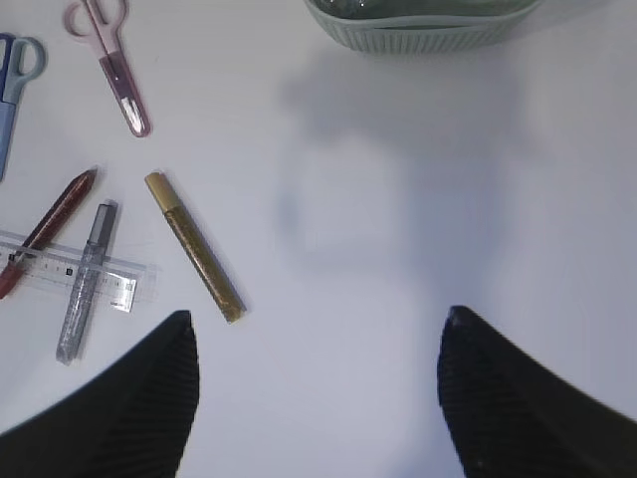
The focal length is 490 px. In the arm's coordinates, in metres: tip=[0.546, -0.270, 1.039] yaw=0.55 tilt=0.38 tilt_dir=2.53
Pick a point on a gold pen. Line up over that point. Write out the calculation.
Gold pen: pixel (195, 247)
Going straight down, the gripper lands at: (360, 227)
Error right in the picture ≈ -0.126 m
Error up in the picture ≈ -0.016 m
Picture right, in the arm's axes = (cos(yaw), sin(yaw)) = (cos(0.55), sin(0.55)) = (0.853, 0.523)
Picture up, in the arm's axes = (-sin(yaw), cos(yaw)) = (-0.523, 0.853)
Move = error right · picture right + error up · picture up = -0.126 · (0.853, 0.523) + (-0.016) · (-0.523, 0.853) = (-0.099, -0.080) m
New position = tip + move = (0.546, -0.270) + (-0.099, -0.080) = (0.447, -0.350) m
Length of the move = √((-0.099)² + (-0.080)²) = 0.127 m
Lined up before the move (within 0.02 m)? 0.127 ≥ 0.02, so no
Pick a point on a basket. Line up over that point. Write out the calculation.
Basket: pixel (418, 29)
Going straight down, the gripper lands at: (360, 227)
Error right in the picture ≈ 0.035 m
Error up in the picture ≈ 0.122 m
Picture right, in the arm's axes = (cos(yaw), sin(yaw)) = (cos(0.55), sin(0.55)) = (0.853, 0.523)
Picture up, in the arm's axes = (-sin(yaw), cos(yaw)) = (-0.523, 0.853)
Move = error right · picture right + error up · picture up = 0.035 · (0.853, 0.523) + 0.122 · (-0.523, 0.853) = (-0.034, 0.122) m
New position = tip + move = (0.546, -0.270) + (-0.034, 0.122) = (0.512, -0.148) m
Length of the move = √((-0.034)² + 0.122²) = 0.127 m
Lined up before the move (within 0.02 m)? 0.127 ≥ 0.02, so no
